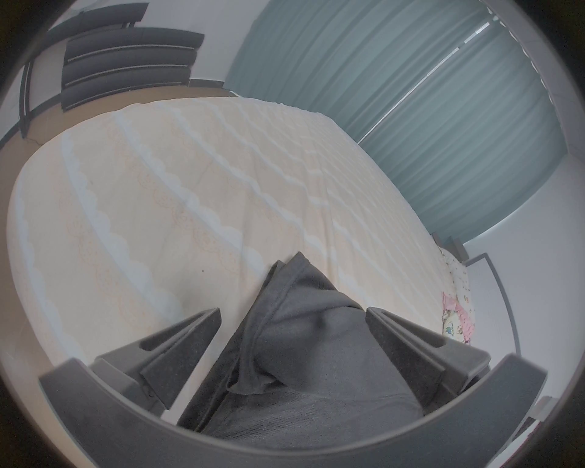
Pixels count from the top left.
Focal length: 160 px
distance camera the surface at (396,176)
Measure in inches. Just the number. 51.5
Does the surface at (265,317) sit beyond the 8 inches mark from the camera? No.
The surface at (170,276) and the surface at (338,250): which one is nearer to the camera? surface at (170,276)
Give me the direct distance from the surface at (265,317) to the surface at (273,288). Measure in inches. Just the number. 0.9
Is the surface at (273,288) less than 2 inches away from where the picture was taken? No.
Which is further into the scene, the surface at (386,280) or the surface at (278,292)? surface at (386,280)
